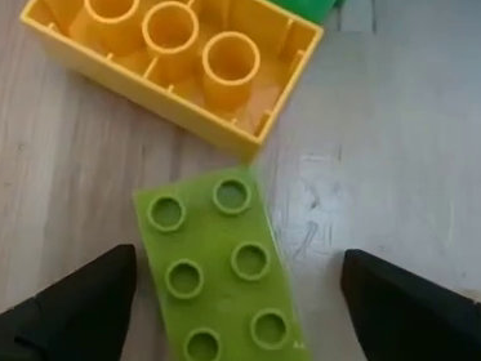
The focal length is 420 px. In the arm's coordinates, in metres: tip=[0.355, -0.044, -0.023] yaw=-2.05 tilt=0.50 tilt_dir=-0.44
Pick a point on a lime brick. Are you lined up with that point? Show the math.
Lime brick: pixel (219, 286)
Spot straight below the gripper: (240, 263)
Offset right in the picture ≈ -0.006 m
Offset up in the picture ≈ -0.003 m
Picture right, in the arm's axes = (cos(yaw), sin(yaw)) = (cos(-2.05), sin(-2.05)) = (-0.461, -0.887)
Picture up, in the arm's axes = (-sin(yaw), cos(yaw)) = (0.887, -0.461)
Move = offset right × picture right + offset up × picture up = -0.006 × (-0.461, -0.887) + (-0.003) × (0.887, -0.461) = (0.000, 0.007) m
New position = tip + move = (0.355, -0.044) + (0.000, 0.007) = (0.355, -0.037) m
Distance to move = √(0.000² + 0.007²) = 0.007 m
Lined up (within 0.02 m)? 0.007 < 0.02, so yes
